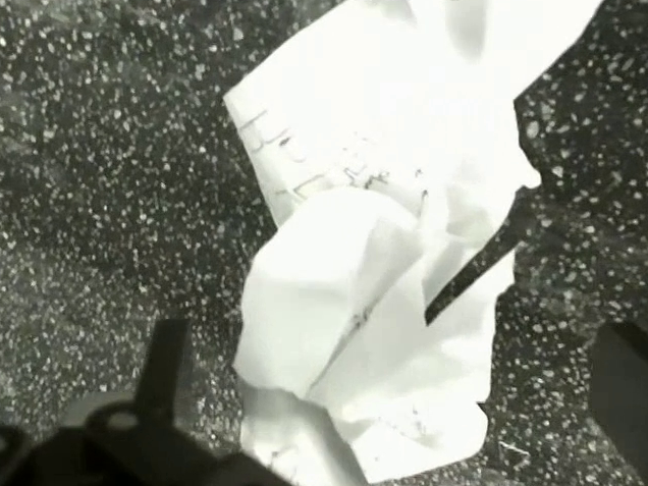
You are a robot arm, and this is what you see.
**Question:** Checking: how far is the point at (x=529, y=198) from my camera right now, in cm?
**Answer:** 22.1 cm.

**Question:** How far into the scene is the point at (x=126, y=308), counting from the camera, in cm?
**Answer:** 29.9 cm.

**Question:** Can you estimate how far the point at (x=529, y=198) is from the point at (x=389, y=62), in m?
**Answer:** 0.076 m.

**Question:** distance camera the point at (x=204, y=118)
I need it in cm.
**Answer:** 24.0 cm.

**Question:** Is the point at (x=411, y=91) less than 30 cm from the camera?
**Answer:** Yes.

